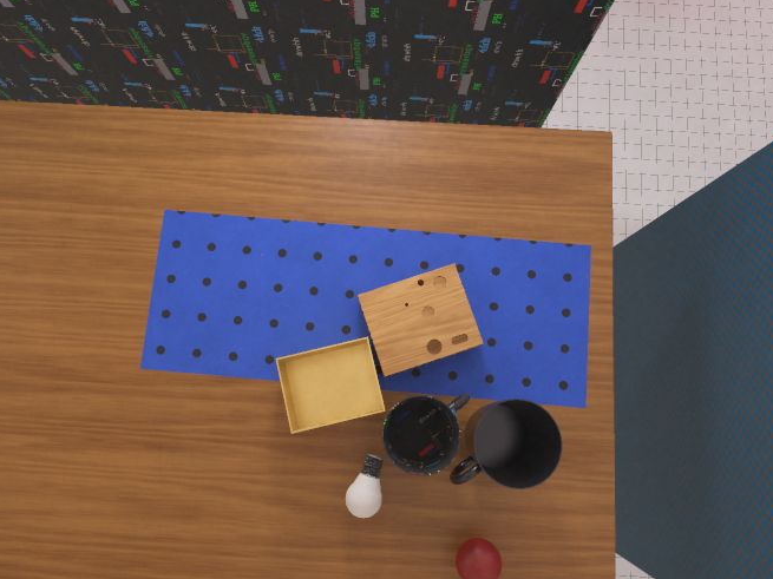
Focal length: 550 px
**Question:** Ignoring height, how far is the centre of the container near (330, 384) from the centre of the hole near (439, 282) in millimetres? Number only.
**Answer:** 194

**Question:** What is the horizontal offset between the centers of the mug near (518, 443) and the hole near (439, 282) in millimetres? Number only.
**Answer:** 213

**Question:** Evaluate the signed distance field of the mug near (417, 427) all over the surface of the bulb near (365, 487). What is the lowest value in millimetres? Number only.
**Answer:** 12

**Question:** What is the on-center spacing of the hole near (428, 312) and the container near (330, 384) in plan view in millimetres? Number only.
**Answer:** 156

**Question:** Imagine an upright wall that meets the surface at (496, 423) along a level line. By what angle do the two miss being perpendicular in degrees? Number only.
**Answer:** 0

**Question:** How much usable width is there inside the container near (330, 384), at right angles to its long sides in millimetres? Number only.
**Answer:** 90

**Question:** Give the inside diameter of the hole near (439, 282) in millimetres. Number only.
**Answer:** 18

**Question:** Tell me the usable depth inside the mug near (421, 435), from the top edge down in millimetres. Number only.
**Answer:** 91

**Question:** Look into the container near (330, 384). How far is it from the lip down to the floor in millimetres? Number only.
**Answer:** 51

